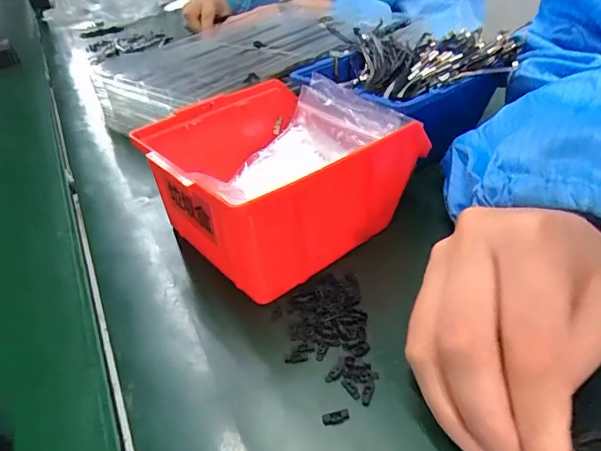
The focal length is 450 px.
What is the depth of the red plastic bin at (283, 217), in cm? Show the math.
Opposite edges: (178, 235), (420, 122)
Real size ≈ 16.5 cm
Size in pixels = √((420 − 178)² + (235 − 122)²) = 267 px
Distance = focal length × real size / size in pixels = 450 × 16.5 / 267 = 27.8 cm
